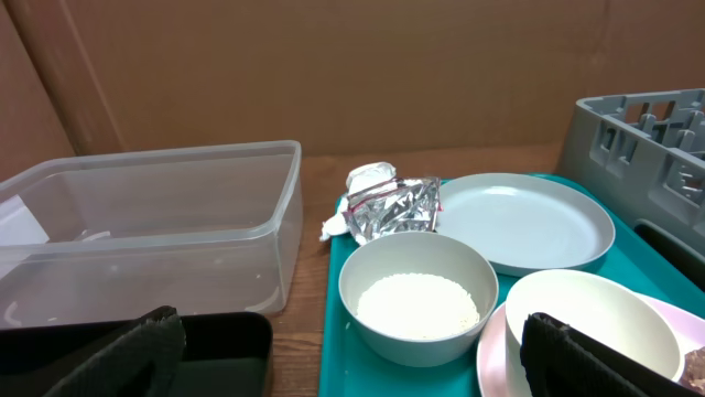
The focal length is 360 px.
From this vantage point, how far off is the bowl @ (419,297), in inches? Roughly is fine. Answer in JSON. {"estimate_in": 12}
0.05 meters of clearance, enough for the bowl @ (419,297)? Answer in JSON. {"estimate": false}
